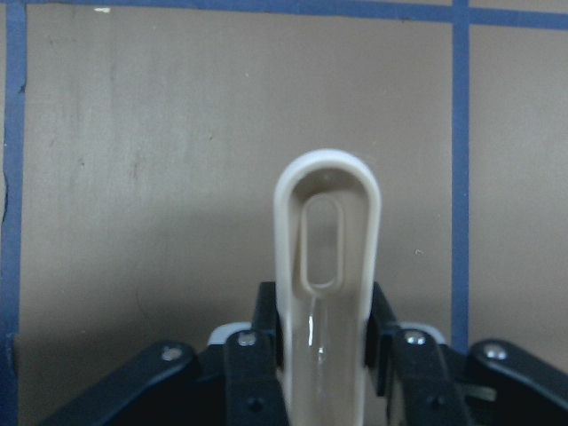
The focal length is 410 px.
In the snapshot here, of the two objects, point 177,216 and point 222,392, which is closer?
point 222,392

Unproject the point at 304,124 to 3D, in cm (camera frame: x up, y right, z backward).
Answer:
(4.7, 0.9, -22.2)

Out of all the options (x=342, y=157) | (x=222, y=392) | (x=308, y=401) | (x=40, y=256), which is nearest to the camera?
(x=222, y=392)

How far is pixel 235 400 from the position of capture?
8.4cm

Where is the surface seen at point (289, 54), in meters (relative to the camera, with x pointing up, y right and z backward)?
(0.086, 0.001, -0.224)

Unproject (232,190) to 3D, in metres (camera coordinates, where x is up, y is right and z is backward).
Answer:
(0.011, -0.030, -0.218)

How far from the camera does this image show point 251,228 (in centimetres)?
21.7

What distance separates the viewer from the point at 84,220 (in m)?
0.213

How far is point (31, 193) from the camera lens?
0.694 feet

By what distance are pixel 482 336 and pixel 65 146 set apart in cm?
24.3

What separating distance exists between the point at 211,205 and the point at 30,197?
0.305 feet

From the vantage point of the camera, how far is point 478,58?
9.06 inches

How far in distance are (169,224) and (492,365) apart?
6.42 inches

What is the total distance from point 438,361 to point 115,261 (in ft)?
0.558

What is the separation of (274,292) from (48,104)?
0.164m

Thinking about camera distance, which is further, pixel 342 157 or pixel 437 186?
pixel 437 186

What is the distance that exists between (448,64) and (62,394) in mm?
269

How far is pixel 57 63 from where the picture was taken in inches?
8.50

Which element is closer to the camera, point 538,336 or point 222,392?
point 222,392

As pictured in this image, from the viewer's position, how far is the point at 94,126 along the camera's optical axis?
215mm

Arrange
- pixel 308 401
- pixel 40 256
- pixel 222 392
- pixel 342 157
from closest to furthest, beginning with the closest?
pixel 222 392 < pixel 342 157 < pixel 308 401 < pixel 40 256

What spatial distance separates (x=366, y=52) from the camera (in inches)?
8.90

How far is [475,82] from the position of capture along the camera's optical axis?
0.229 meters
